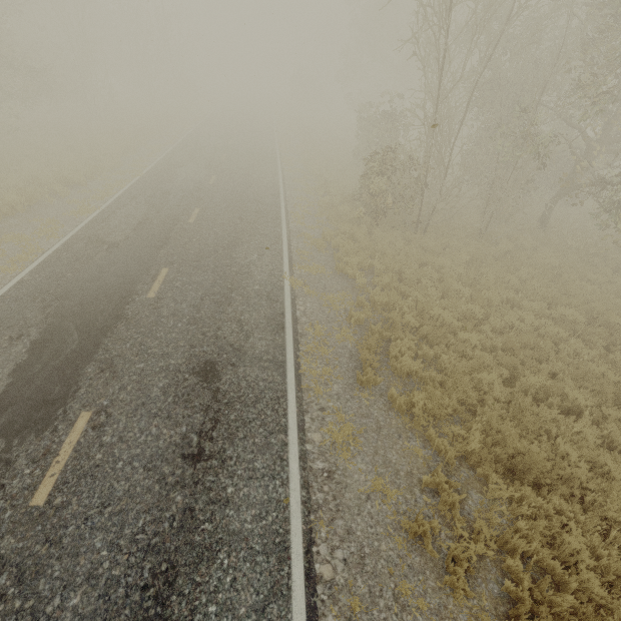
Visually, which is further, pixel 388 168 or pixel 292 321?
pixel 388 168

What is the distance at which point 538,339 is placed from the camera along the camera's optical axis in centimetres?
912

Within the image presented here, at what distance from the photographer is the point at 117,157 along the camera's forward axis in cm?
1807

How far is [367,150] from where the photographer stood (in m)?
20.4

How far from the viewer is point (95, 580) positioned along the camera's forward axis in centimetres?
395

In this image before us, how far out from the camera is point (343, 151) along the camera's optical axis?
26.4 meters

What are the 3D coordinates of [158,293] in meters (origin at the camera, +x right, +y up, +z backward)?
(-4.06, 0.45, -8.54)

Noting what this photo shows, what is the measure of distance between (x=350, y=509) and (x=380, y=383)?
9.17ft

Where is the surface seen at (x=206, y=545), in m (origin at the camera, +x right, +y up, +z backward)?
(-1.41, -3.19, -4.40)

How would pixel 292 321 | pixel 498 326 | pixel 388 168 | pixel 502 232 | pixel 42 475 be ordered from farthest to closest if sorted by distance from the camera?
pixel 502 232 > pixel 388 168 > pixel 498 326 > pixel 292 321 > pixel 42 475

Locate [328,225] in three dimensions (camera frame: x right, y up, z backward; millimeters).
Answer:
(785, 3814, -14371)

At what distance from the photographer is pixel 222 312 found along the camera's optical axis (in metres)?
8.32

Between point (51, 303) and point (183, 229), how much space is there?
510cm

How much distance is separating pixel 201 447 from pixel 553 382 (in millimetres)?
8053

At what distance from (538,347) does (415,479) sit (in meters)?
5.69

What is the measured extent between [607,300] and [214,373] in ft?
43.8

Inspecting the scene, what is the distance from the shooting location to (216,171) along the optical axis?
17959 millimetres

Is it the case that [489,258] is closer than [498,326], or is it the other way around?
[498,326]

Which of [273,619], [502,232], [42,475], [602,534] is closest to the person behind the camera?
[273,619]

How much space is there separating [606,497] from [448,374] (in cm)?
317

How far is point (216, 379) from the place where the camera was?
6608 mm

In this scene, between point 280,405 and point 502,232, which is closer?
point 280,405
